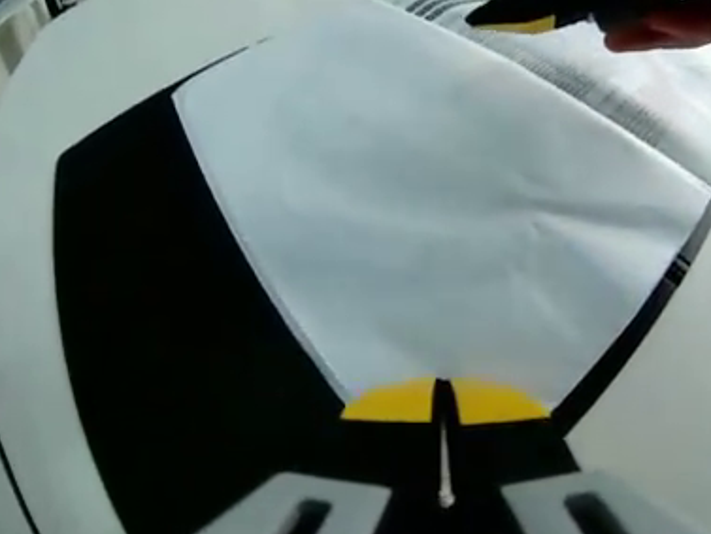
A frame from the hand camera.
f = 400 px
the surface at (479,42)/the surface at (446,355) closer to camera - The surface at (446,355).
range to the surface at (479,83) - 20 cm.
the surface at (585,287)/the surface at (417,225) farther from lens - The surface at (417,225).
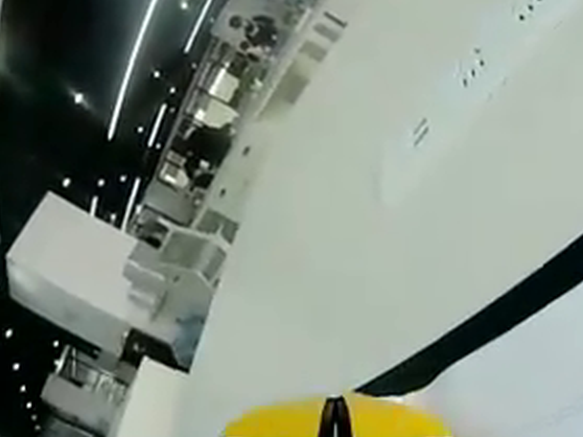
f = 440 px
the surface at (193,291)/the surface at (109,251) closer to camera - The surface at (193,291).
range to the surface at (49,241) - 417 cm.
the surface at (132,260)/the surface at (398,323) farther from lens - The surface at (132,260).
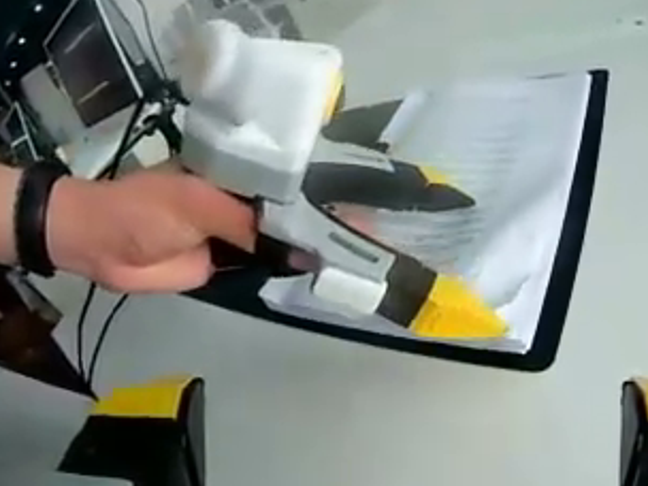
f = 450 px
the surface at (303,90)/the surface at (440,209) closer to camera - The surface at (303,90).
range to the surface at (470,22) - 64 cm.
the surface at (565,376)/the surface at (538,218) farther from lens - The surface at (538,218).
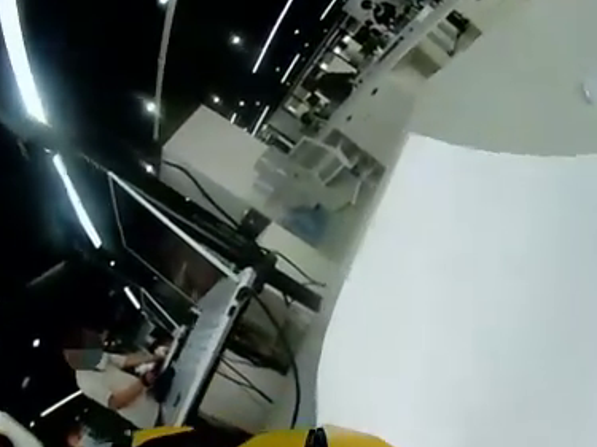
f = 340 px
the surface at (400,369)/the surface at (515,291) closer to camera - The surface at (515,291).
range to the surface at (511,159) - 30 cm.
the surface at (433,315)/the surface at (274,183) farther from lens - The surface at (274,183).
